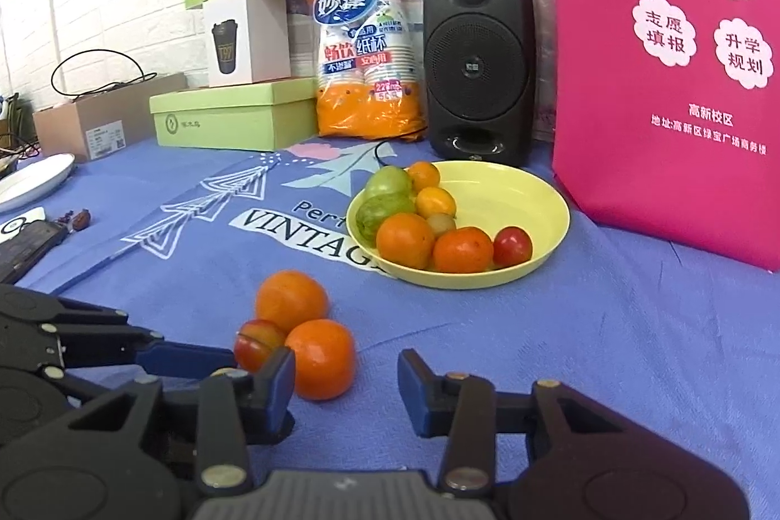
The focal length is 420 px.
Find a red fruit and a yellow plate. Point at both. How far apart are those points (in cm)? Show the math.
Red fruit: at (257, 337), depth ≈ 21.4 cm
Yellow plate: at (493, 196), depth ≈ 37.4 cm
Offset in the image plane ≈ 21.3 cm
Depth offset = 37.4 - 21.4 = 16.0 cm
Distance = √(offset in the image plane² + depth offset²) = √(21.3² + 16.0²) = 26.6 cm
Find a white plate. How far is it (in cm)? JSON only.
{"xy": [13, 196], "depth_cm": 54.7}
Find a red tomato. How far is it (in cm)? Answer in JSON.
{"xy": [511, 242], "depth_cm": 26.4}
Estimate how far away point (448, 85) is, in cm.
42.2
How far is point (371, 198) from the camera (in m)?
0.328
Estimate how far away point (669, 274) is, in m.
0.246
